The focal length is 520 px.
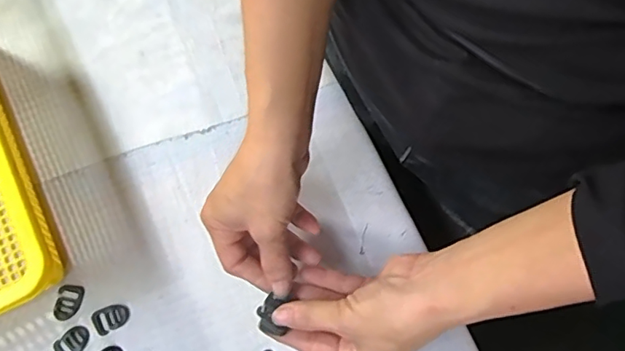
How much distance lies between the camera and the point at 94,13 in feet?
1.586

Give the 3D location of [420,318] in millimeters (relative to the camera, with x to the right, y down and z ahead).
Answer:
(62, 83, 299)

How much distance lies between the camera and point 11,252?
41.8 centimetres

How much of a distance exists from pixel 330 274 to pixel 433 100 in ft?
0.473

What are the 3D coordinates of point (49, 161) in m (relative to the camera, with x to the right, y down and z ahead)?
(-0.224, -0.012, 0.441)

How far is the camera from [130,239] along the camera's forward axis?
42.4 cm

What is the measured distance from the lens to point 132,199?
0.432 meters

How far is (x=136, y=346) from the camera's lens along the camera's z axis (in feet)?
1.313

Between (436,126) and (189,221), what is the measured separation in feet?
0.700

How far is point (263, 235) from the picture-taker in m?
0.334

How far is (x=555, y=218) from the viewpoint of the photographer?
288mm

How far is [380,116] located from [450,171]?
0.226 feet

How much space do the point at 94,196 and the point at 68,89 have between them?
0.104 meters

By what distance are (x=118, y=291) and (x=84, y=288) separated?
0.026 meters

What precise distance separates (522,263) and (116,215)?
0.313m

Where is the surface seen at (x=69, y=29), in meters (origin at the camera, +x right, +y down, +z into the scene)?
(-0.224, -0.135, 0.479)

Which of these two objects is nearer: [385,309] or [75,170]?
[385,309]

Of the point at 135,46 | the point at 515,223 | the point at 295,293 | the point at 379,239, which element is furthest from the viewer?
the point at 135,46

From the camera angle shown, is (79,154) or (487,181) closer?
(487,181)

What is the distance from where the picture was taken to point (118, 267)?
41.8cm

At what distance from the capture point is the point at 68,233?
0.426 meters

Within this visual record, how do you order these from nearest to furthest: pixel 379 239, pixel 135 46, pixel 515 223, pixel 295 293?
pixel 515 223
pixel 295 293
pixel 379 239
pixel 135 46
